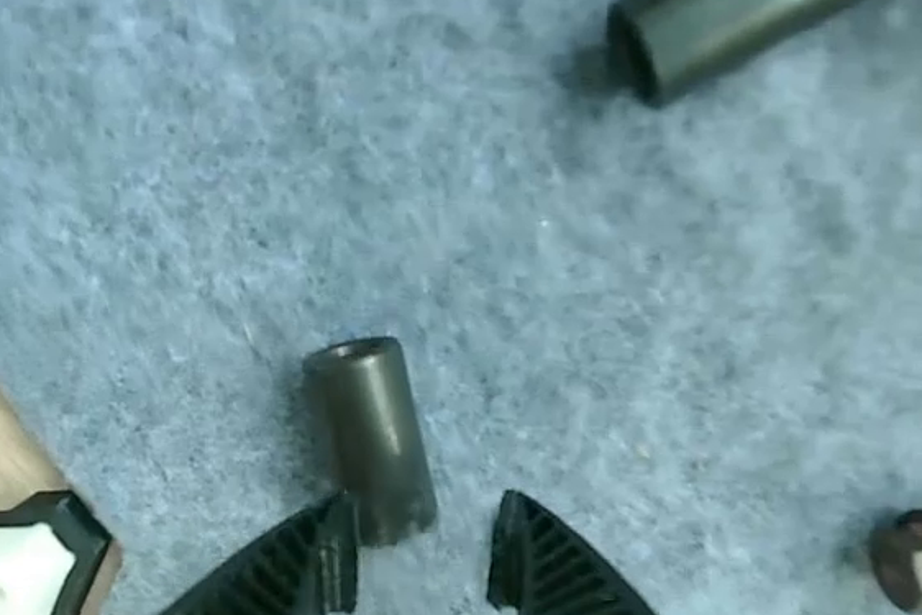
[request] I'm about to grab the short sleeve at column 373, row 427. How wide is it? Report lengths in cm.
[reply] Roughly 1.6 cm.
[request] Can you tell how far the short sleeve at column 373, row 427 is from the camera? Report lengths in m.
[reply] I'd say 0.125 m.
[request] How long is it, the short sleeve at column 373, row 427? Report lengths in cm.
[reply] 3.6 cm.
